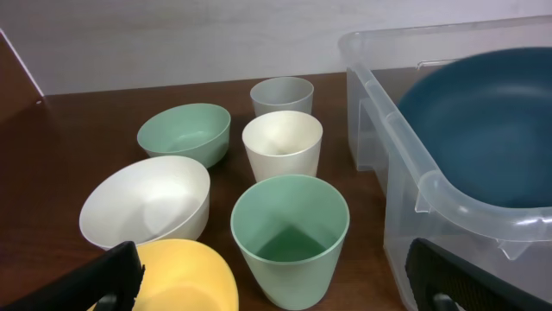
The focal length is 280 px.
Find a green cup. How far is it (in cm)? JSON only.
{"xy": [290, 212], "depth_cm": 23.2}
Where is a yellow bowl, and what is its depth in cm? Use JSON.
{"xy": [188, 283], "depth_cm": 23.3}
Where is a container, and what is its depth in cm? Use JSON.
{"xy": [497, 236], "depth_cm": 10.7}
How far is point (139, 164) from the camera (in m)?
0.307
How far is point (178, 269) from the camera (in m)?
0.227
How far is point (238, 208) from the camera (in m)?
0.195
